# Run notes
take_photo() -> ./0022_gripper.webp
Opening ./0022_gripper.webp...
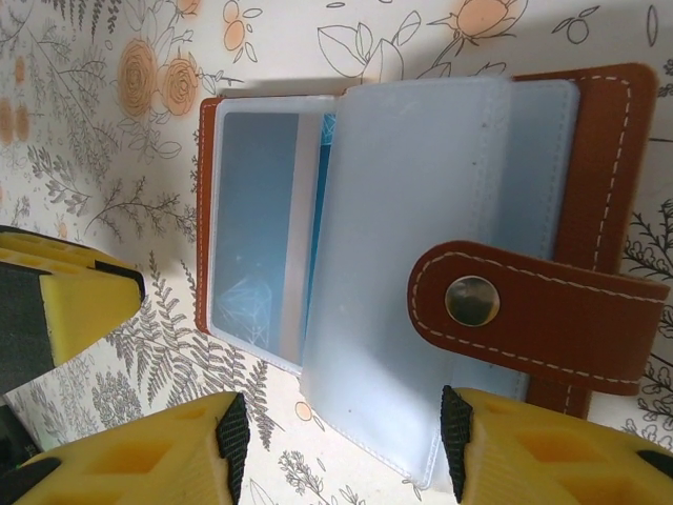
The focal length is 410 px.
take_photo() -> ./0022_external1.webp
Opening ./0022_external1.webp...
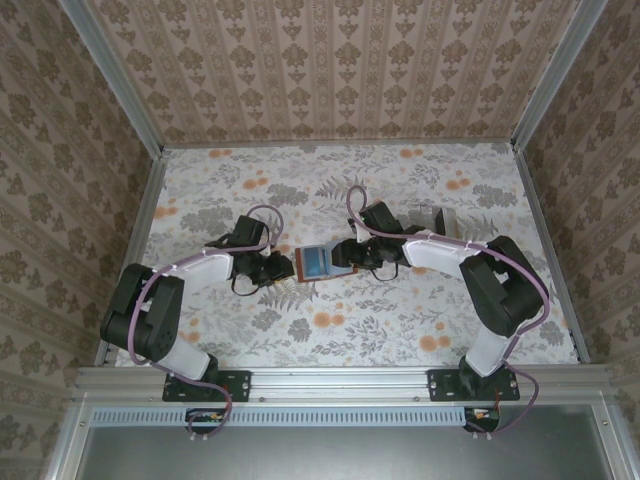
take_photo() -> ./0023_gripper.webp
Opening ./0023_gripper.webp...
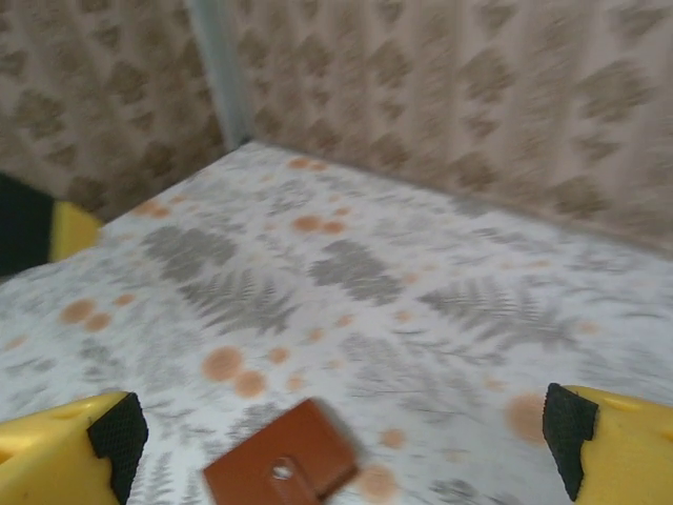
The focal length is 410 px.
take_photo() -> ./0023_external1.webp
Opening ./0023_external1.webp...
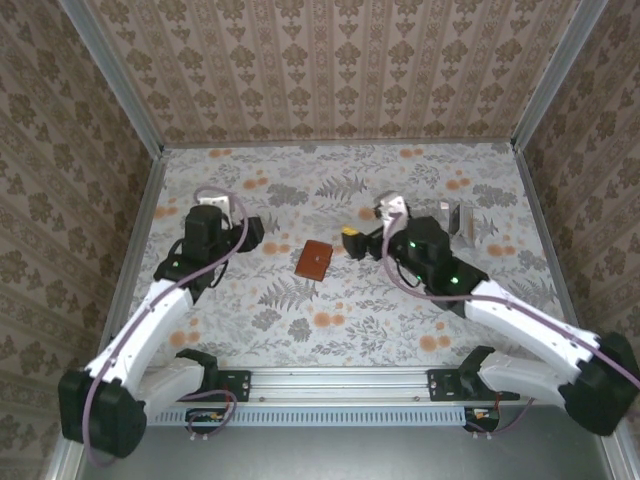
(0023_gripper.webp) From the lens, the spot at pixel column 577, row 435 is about 8 cm away.
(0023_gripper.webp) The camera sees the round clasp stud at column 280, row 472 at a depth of 31 cm.
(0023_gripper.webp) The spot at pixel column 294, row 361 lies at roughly 41 cm from the camera.
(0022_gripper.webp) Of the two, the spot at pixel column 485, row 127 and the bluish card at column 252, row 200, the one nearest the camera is the spot at pixel column 485, row 127.
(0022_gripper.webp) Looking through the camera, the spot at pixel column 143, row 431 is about 7 cm away.
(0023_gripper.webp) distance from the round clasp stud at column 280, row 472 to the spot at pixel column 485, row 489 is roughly 15 cm
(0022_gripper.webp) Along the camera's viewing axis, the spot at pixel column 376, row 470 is 15 cm out.
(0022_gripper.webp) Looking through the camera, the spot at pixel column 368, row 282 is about 11 cm away.
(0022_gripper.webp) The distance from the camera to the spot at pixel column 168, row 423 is 7 cm.
